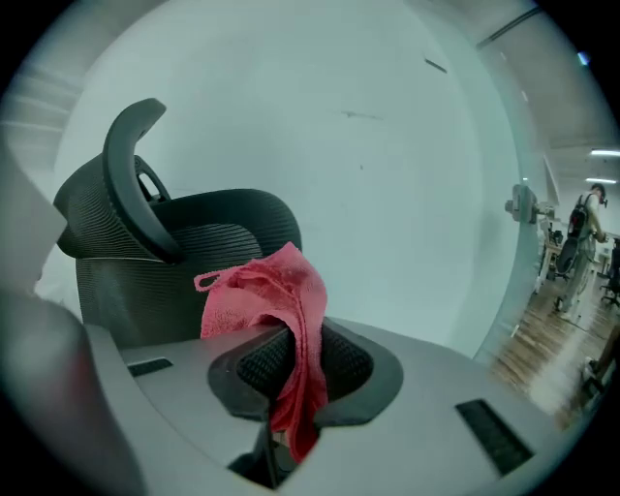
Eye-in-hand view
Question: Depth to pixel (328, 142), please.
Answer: roughly 20.2 cm

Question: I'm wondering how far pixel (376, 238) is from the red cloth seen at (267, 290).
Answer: roughly 19.5 cm

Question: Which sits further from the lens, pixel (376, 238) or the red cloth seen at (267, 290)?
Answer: pixel (376, 238)

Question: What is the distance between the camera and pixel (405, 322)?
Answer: roughly 24.9 cm

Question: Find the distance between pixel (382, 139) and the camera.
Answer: roughly 20.4 cm

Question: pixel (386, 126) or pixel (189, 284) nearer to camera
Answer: pixel (189, 284)

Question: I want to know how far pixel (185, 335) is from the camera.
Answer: roughly 12.7 cm

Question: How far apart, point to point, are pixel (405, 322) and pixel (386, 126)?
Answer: roughly 37.5 cm

